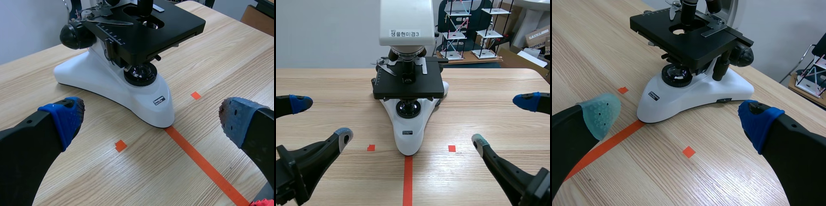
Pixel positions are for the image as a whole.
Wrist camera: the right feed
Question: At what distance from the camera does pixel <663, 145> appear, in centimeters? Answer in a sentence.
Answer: From the viewpoint of this photo, pixel <663, 145> is 32.9 centimeters away.

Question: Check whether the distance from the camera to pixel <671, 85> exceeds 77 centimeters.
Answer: Nope

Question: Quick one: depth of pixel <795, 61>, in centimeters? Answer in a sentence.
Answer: Measured from the camera, pixel <795, 61> is 133.3 centimeters away.

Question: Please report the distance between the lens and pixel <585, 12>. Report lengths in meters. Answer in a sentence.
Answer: Along the camera's viewing axis, pixel <585, 12> is 0.598 meters out.

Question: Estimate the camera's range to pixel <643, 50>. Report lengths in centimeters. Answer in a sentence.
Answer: Along the camera's viewing axis, pixel <643, 50> is 51.7 centimeters out.

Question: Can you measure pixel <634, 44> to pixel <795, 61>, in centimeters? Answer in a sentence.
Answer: Pixel <795, 61> lies at a distance from pixel <634, 44> of about 129.9 centimeters.

